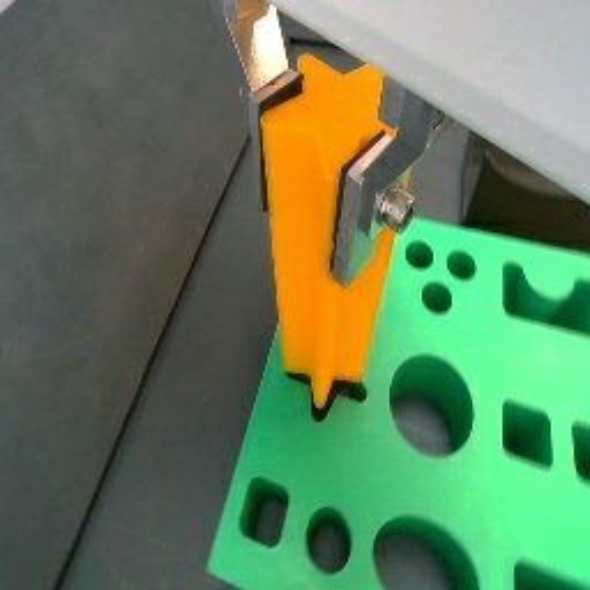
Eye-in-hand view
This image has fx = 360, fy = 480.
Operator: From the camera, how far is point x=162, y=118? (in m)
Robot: ~0.35 meters
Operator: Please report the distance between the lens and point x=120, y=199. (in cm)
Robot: ~32 centimeters
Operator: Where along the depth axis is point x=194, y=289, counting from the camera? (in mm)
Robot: ~351 millimeters
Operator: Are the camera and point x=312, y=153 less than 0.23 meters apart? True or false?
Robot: true
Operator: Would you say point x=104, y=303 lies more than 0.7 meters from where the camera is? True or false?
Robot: false
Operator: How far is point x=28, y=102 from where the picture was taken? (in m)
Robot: ~0.28 meters
